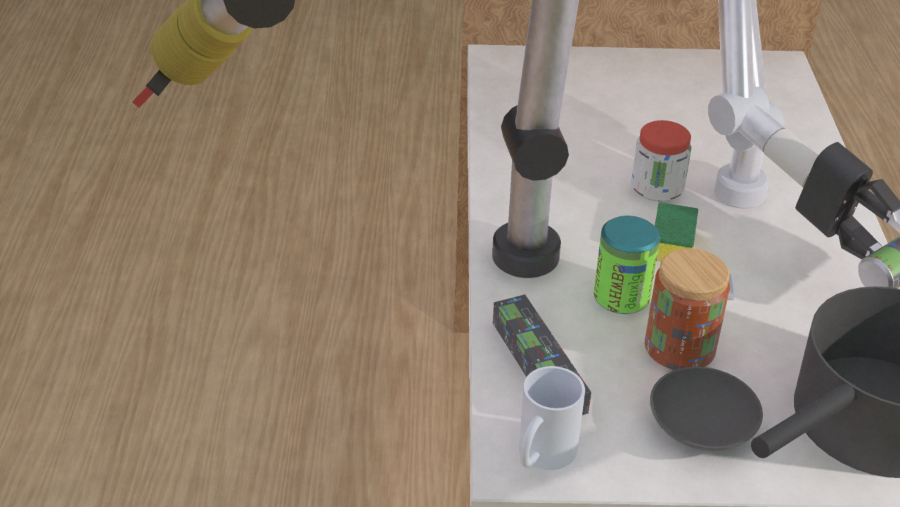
Query: Does the mug at x=550, y=425 appear deeper in the image than point x=496, y=248? Return a boolean.
Result: false
Query: Distance of the jar at x=661, y=160 from the lens? Roughly is fine.
Result: roughly 170cm
Query: How far off is the bowl at x=706, y=408 from whoever took this picture? Roughly is fine.
Result: roughly 142cm
Query: distance camera point x=796, y=405
Roughly is fine.
Result: roughly 142cm
